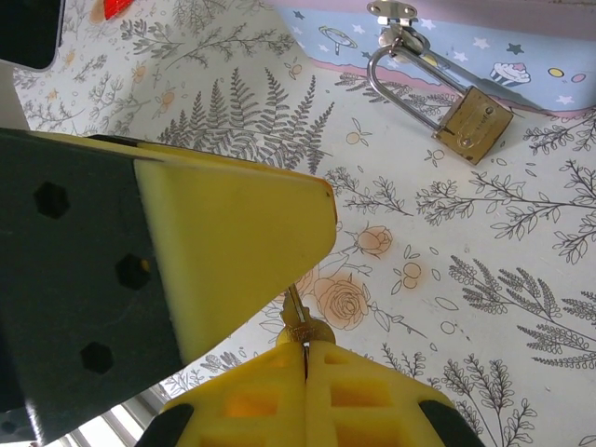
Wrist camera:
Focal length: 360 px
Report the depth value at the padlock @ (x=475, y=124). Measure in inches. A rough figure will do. 7 inches
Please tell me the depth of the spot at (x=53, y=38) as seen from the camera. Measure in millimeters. 111 millimeters
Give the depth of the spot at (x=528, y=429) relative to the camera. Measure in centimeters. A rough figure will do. 15 centimeters
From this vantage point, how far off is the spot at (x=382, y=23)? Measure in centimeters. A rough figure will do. 17 centimeters
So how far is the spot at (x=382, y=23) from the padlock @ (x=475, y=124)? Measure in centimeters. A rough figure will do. 6 centimeters
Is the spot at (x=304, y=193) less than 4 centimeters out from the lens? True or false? false
